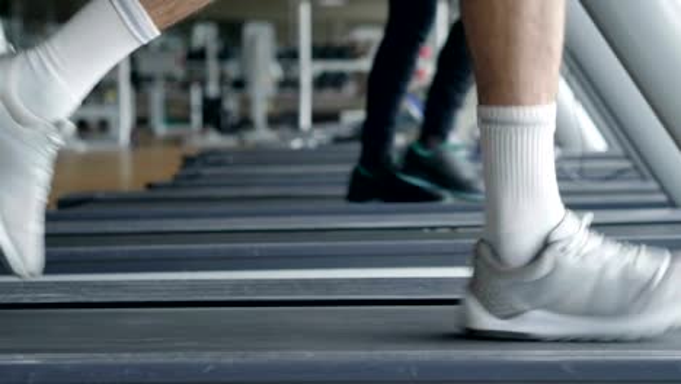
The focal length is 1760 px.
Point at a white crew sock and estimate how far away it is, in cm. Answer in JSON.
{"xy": [520, 179], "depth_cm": 215.2}
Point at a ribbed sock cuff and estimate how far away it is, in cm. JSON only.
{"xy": [517, 115], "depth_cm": 214.6}
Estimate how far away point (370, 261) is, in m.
2.82
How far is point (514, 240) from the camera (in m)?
2.15
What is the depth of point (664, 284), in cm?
212.8
